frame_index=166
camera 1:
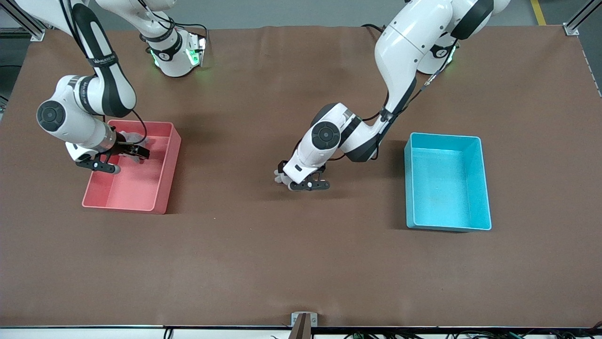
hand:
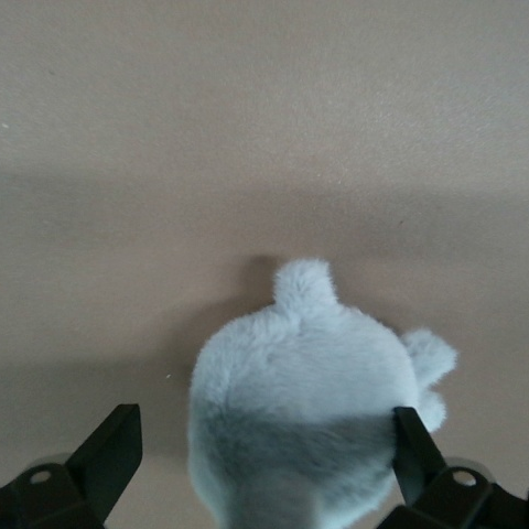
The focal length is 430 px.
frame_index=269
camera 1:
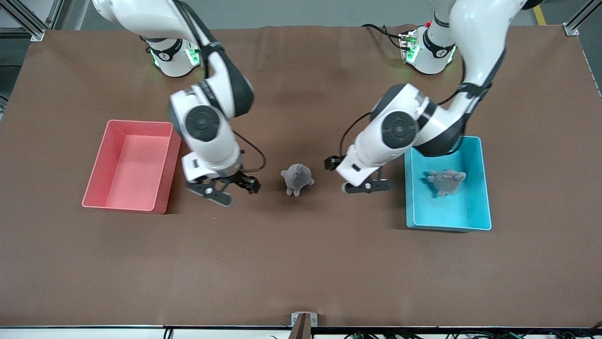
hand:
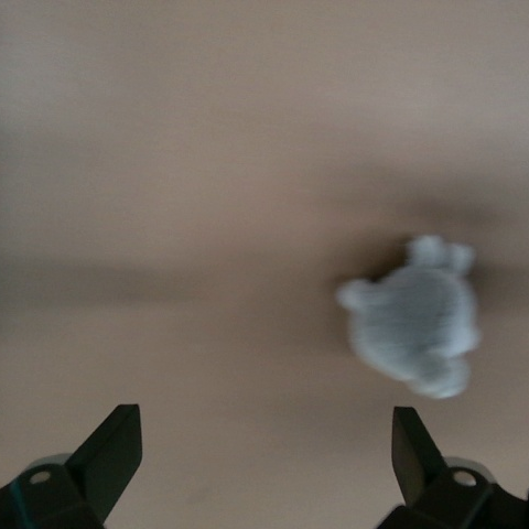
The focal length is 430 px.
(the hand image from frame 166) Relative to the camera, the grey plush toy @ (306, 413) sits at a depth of 142 millimeters.
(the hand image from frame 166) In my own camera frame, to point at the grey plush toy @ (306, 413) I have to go up.
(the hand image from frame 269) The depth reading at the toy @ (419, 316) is 312 millimeters.
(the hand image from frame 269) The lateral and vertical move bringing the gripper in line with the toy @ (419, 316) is 102 millimeters right and 14 millimeters up.
